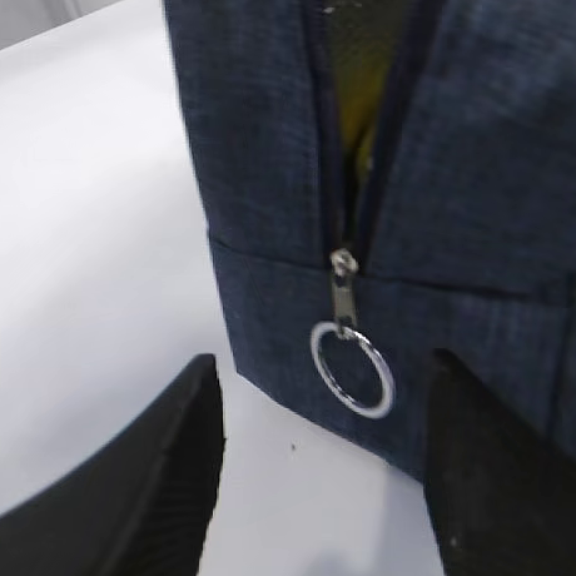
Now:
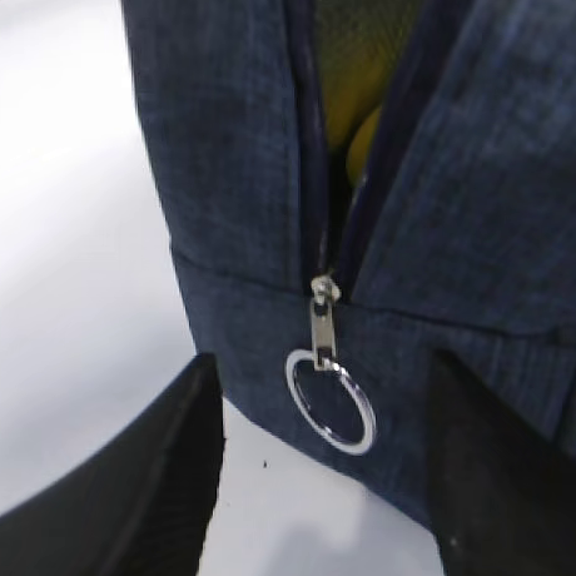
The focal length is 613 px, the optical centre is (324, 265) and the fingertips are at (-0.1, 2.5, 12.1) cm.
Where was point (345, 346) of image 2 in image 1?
[363, 317]
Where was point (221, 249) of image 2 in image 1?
[252, 231]
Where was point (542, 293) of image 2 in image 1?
[527, 248]
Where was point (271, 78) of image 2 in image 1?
[291, 75]
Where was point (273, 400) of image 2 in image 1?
[299, 378]
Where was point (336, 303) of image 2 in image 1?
[354, 275]
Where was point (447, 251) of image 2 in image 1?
[444, 213]
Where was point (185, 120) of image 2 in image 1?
[221, 116]
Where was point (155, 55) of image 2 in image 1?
[195, 61]
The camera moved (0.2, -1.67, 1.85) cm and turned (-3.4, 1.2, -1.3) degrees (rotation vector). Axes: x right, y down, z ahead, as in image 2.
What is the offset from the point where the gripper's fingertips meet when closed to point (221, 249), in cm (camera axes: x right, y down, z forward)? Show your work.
Same point in image 1: (252, 231)
Lens distortion: small
Without the rotation = (252, 231) rotated by (3.4, -1.2, 1.3) degrees = (240, 192)
Disparity in y = 192 - 249 = -57 px
Pixels from centre = 192 - 265 = -73 px
Depth = (focal length × move down - pixels from centre × move ahead) / disparity = (613 × (-1.67) - (-73) × 1.85) / (-57) = (-1023.71 - (-135.05)) / (-57) = -888.66 / (-57) = 15.6 cm
Right of the camera = (x - centre x) × depth / focal length = (221 - 324) × 15.6 / 613 = -2.6 cm
Down from the camera = (y - centre y) × depth / focal length = (249 - 265) × 15.6 / 613 = -0.4 cm
From the fingertips = (right, down, depth) - fingertips = (-2.6, -0.4, 15.6) - (-0.1, 2.5, 12.1) = (-2.5, -2.9, 3.5) cm
Between the fingers? no
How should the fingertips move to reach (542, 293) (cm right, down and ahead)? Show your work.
Same point in image 1: (527, 248)
Lens distortion: small
Without the rotation = (527, 248) rotated by (3.4, -1.2, 1.3) degrees = (514, 216)
Disparity in y = 216 - 293 = -77 px
Pixels from centre = 216 - 265 = -49 px
Depth = (focal length × move down - pixels from centre × move ahead) / disparity = (613 × (-1.67) - (-49) × 1.85) / (-77) = (-1023.71 - (-90.65)) / (-77) = -933.06 / (-77) = 12.1 cm
Right of the camera = (x - centre x) × depth / focal length = (542 - 324) × 12.1 / 613 = 4.3 cm
Down from the camera = (y - centre y) × depth / focal length = (293 - 265) × 12.1 / 613 = 0.6 cm
From the fingertips = (right, down, depth) - fingertips = (4.3, 0.6, 12.1) - (-0.1, 2.5, 12.1) = (4.4, -1.9, 0.0) cm
Between the fingers? no
